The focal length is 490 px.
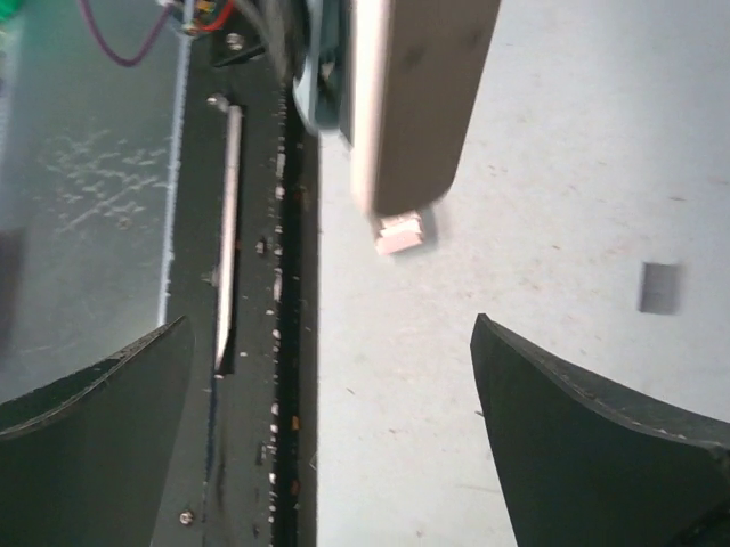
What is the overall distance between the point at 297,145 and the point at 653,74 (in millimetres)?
244

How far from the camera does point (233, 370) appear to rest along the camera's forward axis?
37.0cm

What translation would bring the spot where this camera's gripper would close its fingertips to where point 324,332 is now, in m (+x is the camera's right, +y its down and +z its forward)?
(-0.019, 0.024, 0.195)

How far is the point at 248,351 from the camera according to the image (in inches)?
14.46

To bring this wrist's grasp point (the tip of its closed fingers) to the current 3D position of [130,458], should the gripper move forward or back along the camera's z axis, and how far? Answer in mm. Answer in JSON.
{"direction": "back", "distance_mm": 51}

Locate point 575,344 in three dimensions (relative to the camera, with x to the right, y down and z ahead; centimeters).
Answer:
(11.3, 3.8, 27.0)

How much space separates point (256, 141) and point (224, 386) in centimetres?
20.1

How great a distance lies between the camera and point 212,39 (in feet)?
1.479

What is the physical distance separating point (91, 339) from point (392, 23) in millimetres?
470

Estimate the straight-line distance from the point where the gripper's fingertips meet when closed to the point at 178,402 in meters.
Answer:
0.048

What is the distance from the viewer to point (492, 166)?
311 mm

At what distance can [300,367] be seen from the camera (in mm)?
350

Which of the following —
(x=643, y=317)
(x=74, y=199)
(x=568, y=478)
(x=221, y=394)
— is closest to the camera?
(x=568, y=478)

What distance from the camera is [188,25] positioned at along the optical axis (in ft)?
1.555

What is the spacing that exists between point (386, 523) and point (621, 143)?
260mm

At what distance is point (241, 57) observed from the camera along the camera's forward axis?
429mm

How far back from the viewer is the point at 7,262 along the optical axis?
55.7 centimetres

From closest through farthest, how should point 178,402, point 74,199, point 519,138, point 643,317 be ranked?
point 178,402 < point 643,317 < point 519,138 < point 74,199

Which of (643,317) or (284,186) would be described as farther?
(284,186)

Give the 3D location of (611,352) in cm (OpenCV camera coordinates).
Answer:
(12.8, 4.1, 26.2)

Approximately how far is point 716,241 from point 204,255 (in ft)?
1.129

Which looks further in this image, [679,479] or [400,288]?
[400,288]

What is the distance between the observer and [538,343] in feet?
0.915

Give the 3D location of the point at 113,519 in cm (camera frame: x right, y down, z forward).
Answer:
(-4.8, 4.7, 9.1)

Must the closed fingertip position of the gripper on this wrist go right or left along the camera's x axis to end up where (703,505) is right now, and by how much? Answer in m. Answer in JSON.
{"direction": "right", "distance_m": 0.050}

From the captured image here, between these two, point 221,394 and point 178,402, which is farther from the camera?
point 221,394
